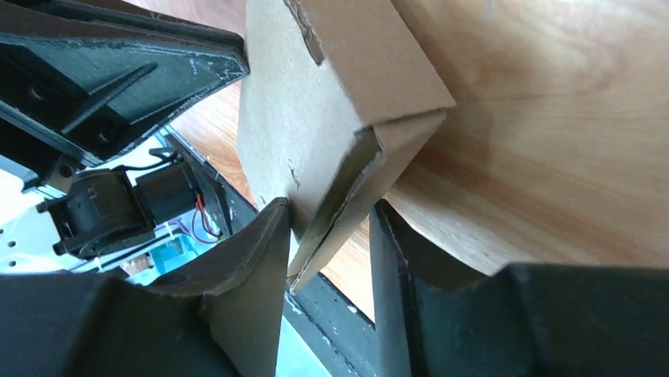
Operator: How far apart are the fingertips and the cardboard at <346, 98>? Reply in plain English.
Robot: Distance from the fingertips to the cardboard at <346, 98>: 7.0 cm.
